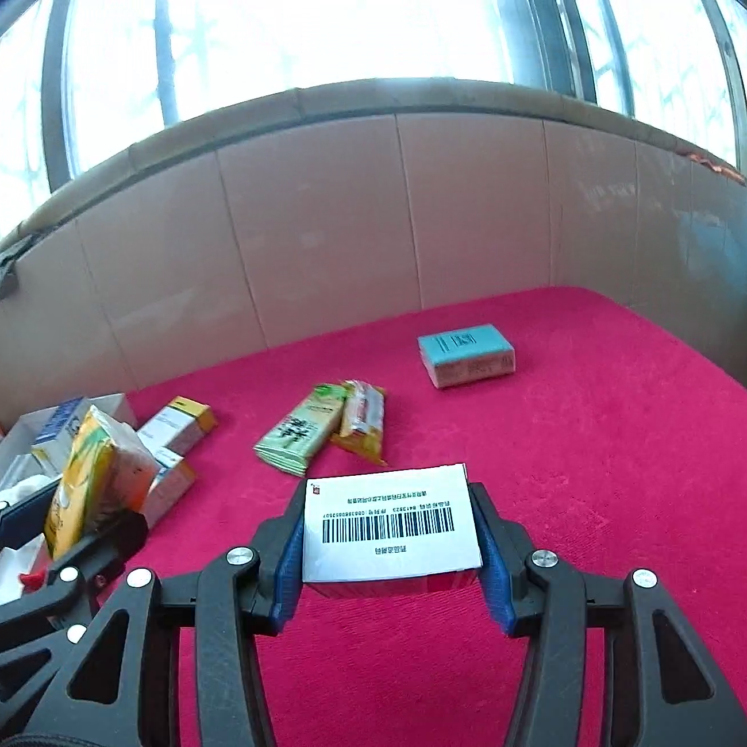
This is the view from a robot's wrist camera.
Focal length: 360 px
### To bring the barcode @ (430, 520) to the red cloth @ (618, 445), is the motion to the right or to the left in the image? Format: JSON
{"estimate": "right"}

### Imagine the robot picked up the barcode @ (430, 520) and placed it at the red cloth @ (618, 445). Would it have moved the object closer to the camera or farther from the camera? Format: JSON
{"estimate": "farther"}

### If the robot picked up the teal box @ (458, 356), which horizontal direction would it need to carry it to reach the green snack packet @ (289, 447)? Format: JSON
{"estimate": "left"}

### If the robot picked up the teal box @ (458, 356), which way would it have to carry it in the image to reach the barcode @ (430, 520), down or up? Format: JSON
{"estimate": "down"}

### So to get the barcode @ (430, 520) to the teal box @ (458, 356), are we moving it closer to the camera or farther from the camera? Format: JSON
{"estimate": "farther"}

